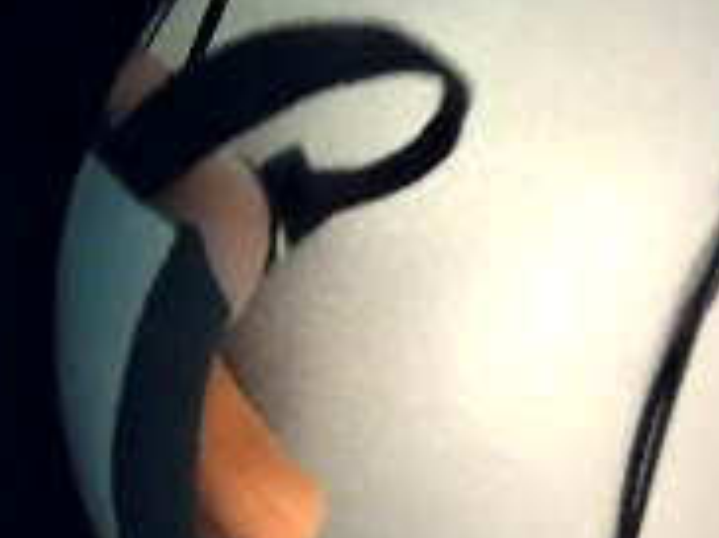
sensor-to-pixel <381, 373> distance (mm) = 83
Distance (pixel <622, 120>, pixel <535, 472>) (mm) = 114
viewer distance to pixel <614, 480> (mm) = 74
pixel <622, 120> observed depth (mm) = 65
d(pixel <491, 53>, pixel <381, 373>) (mm) = 87
